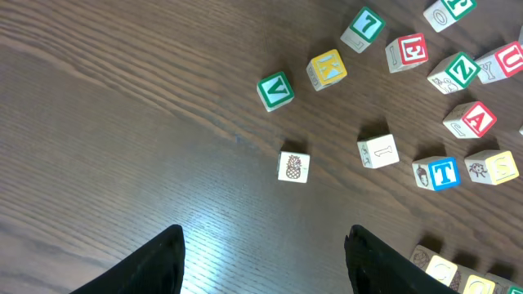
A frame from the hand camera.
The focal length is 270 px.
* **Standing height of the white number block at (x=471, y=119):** 1.2 inches.
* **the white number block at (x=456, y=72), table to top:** 1.2 inches.
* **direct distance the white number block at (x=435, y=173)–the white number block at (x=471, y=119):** 2.7 inches.
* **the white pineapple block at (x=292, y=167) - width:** 1.2 inches.
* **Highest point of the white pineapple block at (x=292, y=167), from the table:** 1.2 inches.
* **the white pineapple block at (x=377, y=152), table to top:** 1.2 inches.
